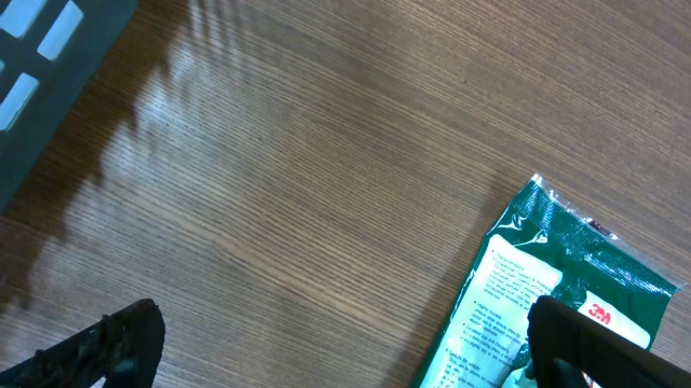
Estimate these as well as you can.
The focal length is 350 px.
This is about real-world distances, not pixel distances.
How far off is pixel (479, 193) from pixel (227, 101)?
Approximately 171 mm.
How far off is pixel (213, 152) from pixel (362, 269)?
Approximately 115 mm.
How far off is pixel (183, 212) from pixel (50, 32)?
Approximately 102 mm.
